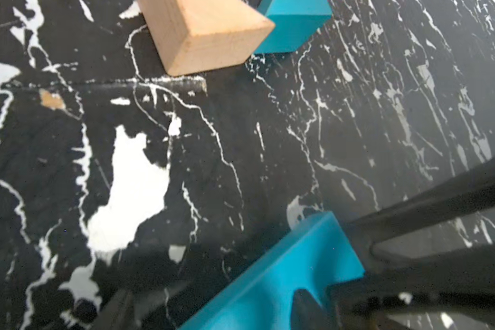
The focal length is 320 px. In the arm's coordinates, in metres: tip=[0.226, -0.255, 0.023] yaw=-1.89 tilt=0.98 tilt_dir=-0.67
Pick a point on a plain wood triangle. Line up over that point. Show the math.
Plain wood triangle: pixel (216, 13)
Going straight down, the gripper lands at: (215, 305)
Error right in the picture ≈ -0.006 m
Error up in the picture ≈ 0.091 m
Picture right, in the arm's axes = (cos(yaw), sin(yaw)) = (cos(-1.89), sin(-1.89)) = (-0.314, -0.949)
Picture up, in the arm's axes = (-sin(yaw), cos(yaw)) = (0.949, -0.314)
Move = error right · picture right + error up · picture up = -0.006 · (-0.314, -0.949) + 0.091 · (0.949, -0.314) = (0.088, -0.023) m
New position = tip + move = (0.226, -0.255) + (0.088, -0.023) = (0.314, -0.278) m
Distance to move = √(0.088² + (-0.023)²) = 0.091 m
Lined up already (within 0.02 m)? 0.091 ≥ 0.02, so no
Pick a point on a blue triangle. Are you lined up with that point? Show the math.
Blue triangle: pixel (295, 5)
Going straight down, the gripper lands at: (215, 305)
Error right in the picture ≈ 0.032 m
Error up in the picture ≈ 0.107 m
Picture right, in the arm's axes = (cos(yaw), sin(yaw)) = (cos(-1.89), sin(-1.89)) = (-0.314, -0.949)
Picture up, in the arm's axes = (-sin(yaw), cos(yaw)) = (0.949, -0.314)
Move = error right · picture right + error up · picture up = 0.032 · (-0.314, -0.949) + 0.107 · (0.949, -0.314) = (0.091, -0.064) m
New position = tip + move = (0.226, -0.255) + (0.091, -0.064) = (0.317, -0.319) m
Distance to move = √(0.091² + (-0.064)²) = 0.111 m
Lined up (within 0.02 m)? 0.111 ≥ 0.02, so no
